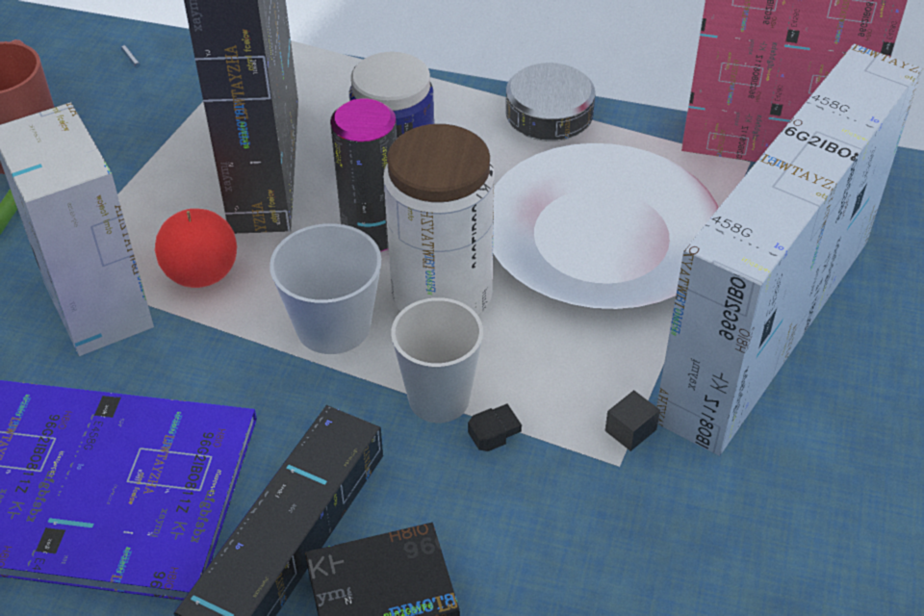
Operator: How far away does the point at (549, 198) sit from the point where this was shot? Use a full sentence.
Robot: The point at (549, 198) sits 114.8 cm from the camera.
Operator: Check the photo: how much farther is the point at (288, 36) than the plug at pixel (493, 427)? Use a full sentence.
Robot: Measured from the camera, the point at (288, 36) sits behind the plug at pixel (493, 427) by 22.0 cm.
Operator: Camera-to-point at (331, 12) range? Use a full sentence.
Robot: The camera sees the point at (331, 12) at a depth of 248.2 cm.
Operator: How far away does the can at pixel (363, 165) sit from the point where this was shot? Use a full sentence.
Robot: The camera is separated from the can at pixel (363, 165) by 103.0 cm.
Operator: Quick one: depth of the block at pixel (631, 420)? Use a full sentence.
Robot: The distance between the camera and the block at pixel (631, 420) comes out to 95.2 cm.
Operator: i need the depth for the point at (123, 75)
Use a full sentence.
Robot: The point at (123, 75) lies at roughly 128.5 cm from the camera.
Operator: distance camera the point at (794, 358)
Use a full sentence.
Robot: The depth of the point at (794, 358) is 102.6 cm.
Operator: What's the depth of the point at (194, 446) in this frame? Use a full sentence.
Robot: By my estimate, the point at (194, 446) is 95.3 cm from the camera.
